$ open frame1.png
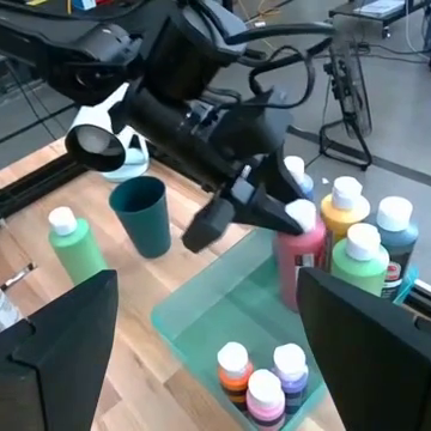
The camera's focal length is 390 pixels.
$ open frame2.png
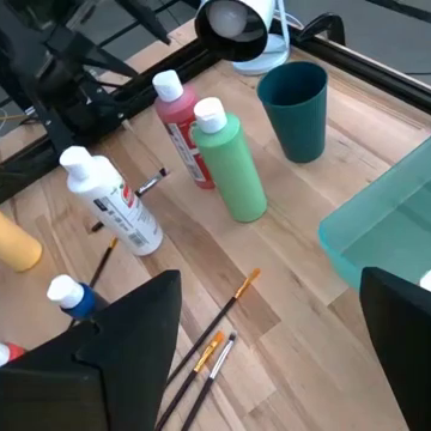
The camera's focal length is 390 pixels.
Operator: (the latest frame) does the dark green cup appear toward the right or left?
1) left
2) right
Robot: 2
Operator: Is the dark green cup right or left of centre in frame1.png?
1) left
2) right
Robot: 1
